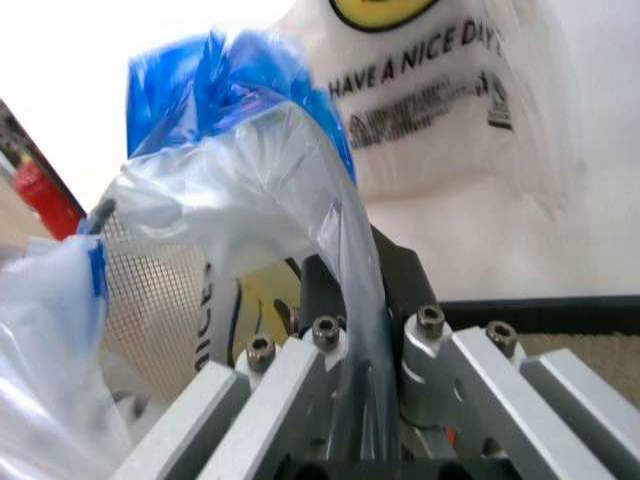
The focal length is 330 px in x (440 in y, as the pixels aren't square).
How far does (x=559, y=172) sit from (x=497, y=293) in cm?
17.2

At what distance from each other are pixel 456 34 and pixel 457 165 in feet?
0.36

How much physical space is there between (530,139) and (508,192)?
0.07m

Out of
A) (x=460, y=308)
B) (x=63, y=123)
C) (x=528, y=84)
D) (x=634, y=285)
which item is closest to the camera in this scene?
(x=528, y=84)

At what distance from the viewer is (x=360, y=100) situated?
0.36 metres

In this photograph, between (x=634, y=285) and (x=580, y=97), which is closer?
(x=580, y=97)

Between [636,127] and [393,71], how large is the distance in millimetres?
232

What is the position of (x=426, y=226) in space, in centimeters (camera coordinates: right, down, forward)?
(15.1, -1.4, 44.5)

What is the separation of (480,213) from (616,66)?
16.2cm

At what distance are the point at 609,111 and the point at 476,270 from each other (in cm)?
19.7

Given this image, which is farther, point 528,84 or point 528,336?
point 528,336

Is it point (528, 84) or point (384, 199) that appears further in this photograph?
point (384, 199)

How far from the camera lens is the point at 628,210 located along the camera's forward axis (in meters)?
0.34

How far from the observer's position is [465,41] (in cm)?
30.3

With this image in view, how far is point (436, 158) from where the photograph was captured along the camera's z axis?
14.70 inches

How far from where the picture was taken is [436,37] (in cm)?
30.9

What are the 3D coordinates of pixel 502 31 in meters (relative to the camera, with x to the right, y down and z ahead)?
(0.166, -0.139, 0.287)

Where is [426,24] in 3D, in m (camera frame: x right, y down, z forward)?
(0.104, -0.152, 0.305)

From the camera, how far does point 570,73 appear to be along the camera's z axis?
30.4 cm

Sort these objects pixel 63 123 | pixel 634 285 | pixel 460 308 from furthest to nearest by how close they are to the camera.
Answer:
pixel 63 123 > pixel 460 308 > pixel 634 285

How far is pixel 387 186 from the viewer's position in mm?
415

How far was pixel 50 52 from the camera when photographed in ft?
1.76

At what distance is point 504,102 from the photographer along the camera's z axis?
1.012 feet
